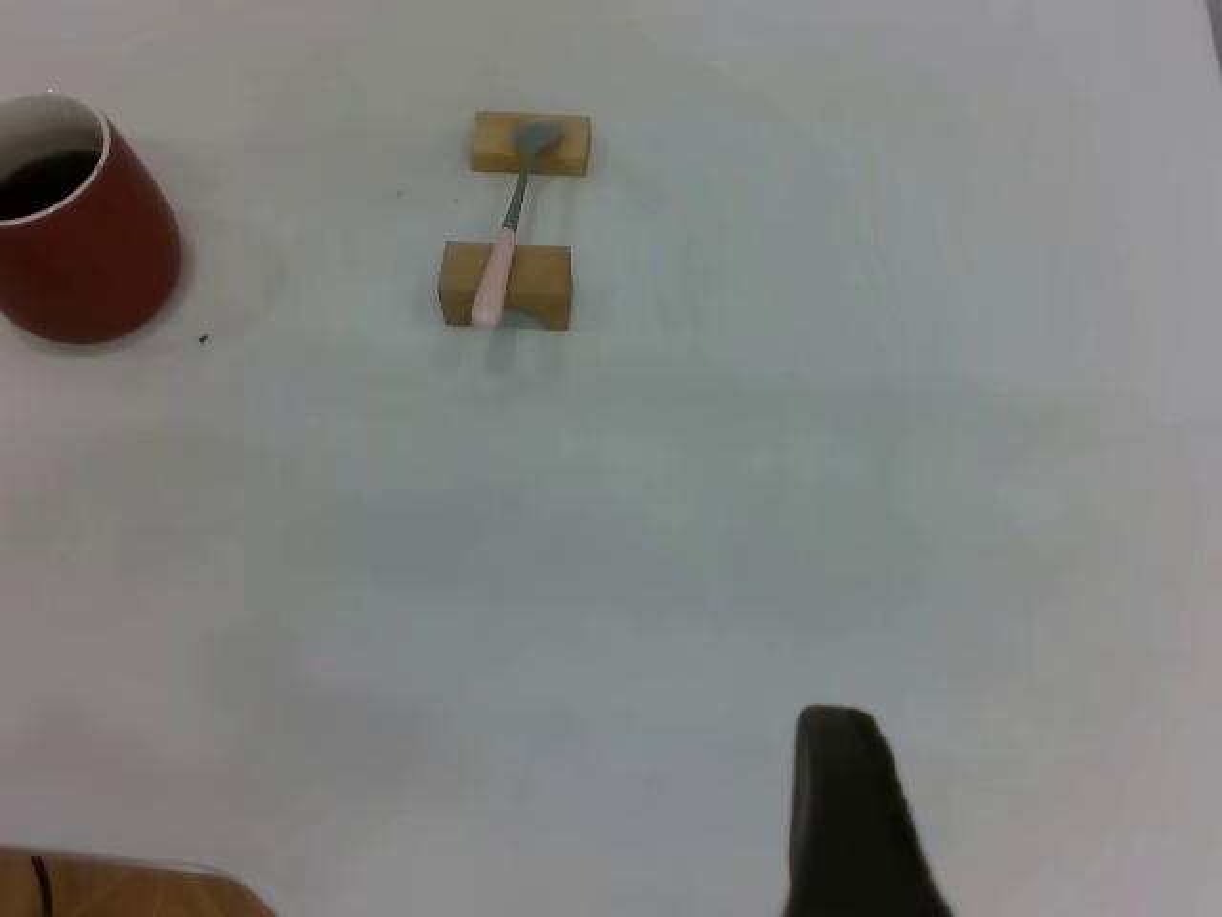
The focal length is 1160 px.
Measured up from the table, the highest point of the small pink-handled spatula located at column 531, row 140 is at 3.6 centimeters.
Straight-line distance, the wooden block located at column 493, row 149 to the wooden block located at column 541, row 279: 10.5 centimeters.
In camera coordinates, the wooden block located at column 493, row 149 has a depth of 60.7 centimeters.
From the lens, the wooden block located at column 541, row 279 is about 54.2 centimeters away.
